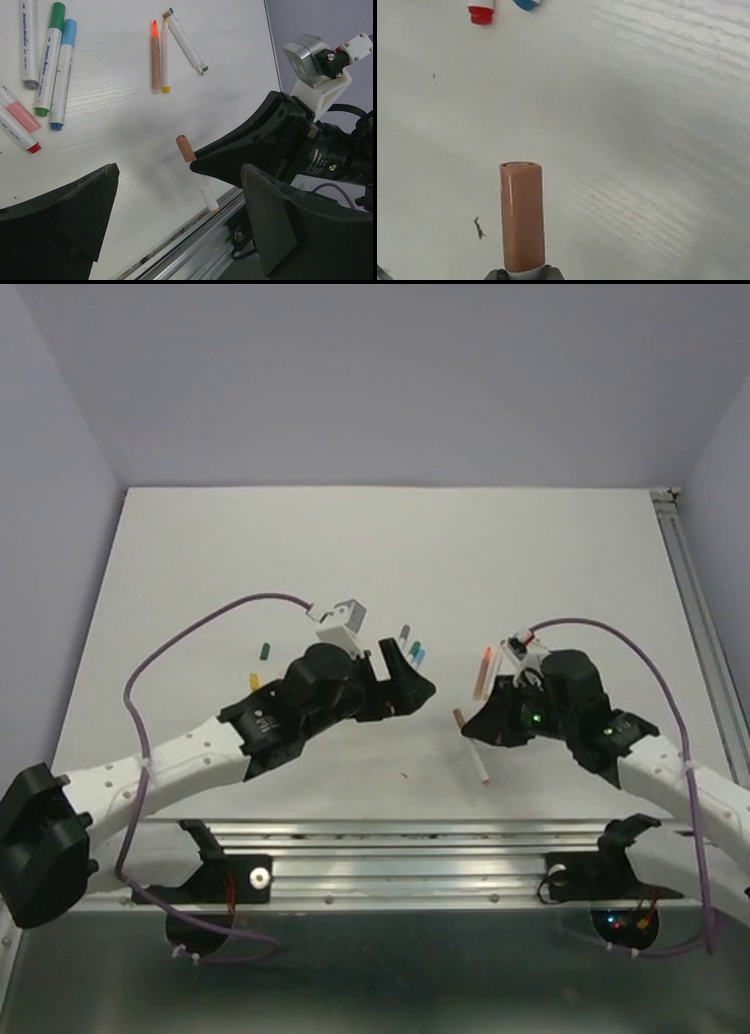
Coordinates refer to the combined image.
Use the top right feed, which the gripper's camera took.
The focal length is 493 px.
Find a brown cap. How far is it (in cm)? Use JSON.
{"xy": [521, 215], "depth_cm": 13.7}
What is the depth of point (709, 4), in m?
0.183
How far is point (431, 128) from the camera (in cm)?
28.7
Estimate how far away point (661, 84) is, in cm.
19.8
